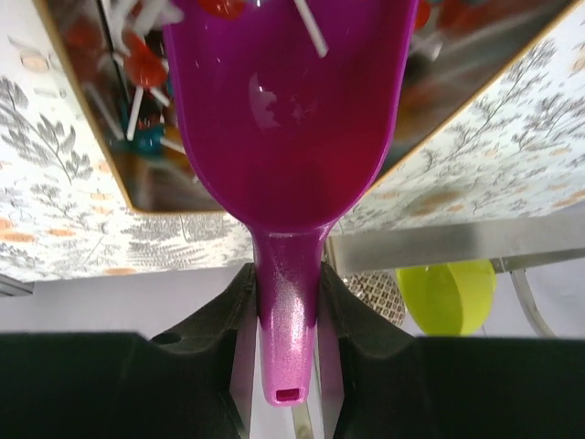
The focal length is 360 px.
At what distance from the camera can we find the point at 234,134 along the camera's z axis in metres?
0.111

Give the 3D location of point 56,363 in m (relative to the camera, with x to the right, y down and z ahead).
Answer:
(-0.022, 0.013, 0.032)

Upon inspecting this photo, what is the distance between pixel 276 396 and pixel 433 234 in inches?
7.22

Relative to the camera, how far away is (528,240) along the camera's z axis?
0.934 feet

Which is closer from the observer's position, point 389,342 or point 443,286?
point 389,342

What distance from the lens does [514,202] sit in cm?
41.6

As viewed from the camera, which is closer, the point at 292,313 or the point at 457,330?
the point at 292,313

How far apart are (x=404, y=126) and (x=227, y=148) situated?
0.296ft

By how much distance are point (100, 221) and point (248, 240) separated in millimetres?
164

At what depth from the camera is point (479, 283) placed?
0.990 ft

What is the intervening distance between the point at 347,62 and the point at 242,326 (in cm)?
8.2

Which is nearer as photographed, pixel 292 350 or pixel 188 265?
pixel 292 350

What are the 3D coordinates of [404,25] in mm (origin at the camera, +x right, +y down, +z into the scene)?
(30, -53, 95)

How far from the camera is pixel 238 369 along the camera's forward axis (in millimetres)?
78

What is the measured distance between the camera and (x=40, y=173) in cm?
21.7

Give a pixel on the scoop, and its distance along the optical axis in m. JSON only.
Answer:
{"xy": [283, 119], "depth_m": 0.114}

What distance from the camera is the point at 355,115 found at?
4.43 inches

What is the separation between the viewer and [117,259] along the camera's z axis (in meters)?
0.424
